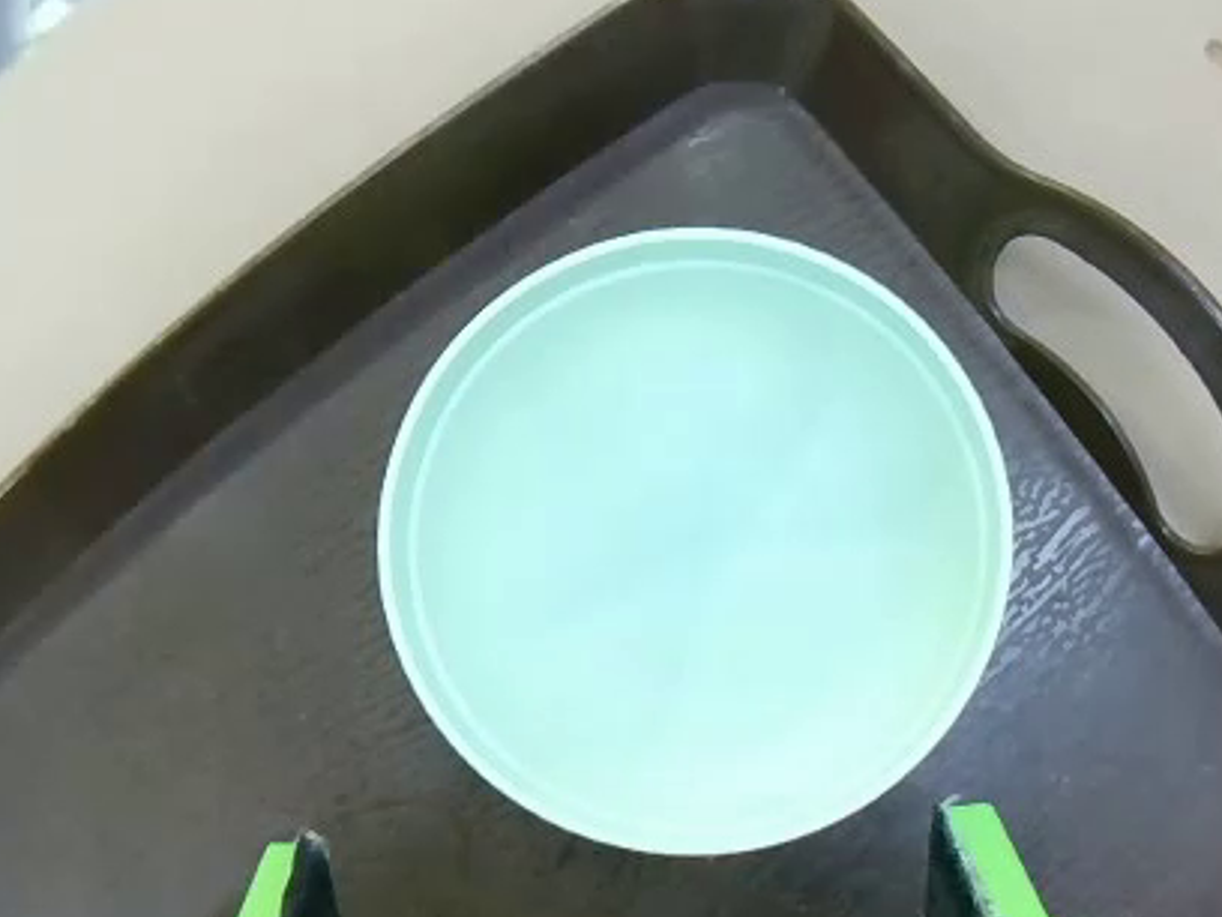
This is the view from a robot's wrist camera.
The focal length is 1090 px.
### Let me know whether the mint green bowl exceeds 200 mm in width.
no

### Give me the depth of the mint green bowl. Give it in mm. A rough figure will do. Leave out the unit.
199

